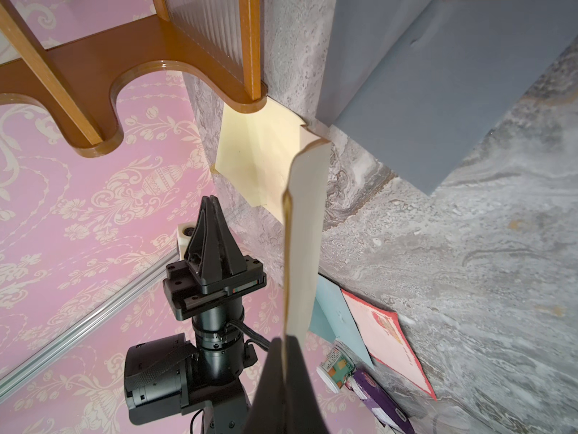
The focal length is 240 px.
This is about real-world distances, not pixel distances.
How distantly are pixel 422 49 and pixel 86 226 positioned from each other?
0.637 meters

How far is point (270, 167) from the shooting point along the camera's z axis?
0.345m

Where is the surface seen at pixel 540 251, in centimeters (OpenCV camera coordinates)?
(14.7, 1.9, 14.7)

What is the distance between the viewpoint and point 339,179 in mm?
247

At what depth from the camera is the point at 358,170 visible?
220mm

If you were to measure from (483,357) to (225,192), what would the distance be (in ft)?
1.789

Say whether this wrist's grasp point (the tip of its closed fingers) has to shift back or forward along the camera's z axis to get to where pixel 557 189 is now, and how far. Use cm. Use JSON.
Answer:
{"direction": "forward", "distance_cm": 2.9}

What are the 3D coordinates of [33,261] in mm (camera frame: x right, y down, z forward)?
(-515, 83, 472)

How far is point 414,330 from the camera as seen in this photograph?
0.988ft

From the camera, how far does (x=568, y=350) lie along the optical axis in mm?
170

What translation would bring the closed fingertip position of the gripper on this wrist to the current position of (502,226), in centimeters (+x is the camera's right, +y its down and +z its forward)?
(13.4, -4.4, 5.9)

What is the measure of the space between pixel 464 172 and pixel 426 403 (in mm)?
410

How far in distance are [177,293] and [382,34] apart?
10.24 inches

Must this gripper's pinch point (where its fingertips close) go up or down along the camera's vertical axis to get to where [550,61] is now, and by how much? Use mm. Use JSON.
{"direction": "up", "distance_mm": 109}

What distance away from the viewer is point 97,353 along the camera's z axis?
2.298 feet

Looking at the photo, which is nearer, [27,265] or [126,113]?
[126,113]

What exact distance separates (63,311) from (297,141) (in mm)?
775

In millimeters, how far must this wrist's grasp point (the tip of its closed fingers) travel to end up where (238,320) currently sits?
192

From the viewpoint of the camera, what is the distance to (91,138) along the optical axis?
188mm

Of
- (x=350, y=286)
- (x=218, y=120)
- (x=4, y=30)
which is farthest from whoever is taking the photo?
(x=218, y=120)

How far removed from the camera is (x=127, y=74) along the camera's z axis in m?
0.238

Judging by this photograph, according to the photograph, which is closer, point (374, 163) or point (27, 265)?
point (374, 163)

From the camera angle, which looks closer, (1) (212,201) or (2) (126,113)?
(1) (212,201)

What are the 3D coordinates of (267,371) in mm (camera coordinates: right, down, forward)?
(-7, 44, 76)

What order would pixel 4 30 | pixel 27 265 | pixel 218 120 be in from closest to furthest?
1. pixel 4 30
2. pixel 218 120
3. pixel 27 265

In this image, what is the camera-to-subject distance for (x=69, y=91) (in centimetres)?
16.0

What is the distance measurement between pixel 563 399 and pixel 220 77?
1.278 ft
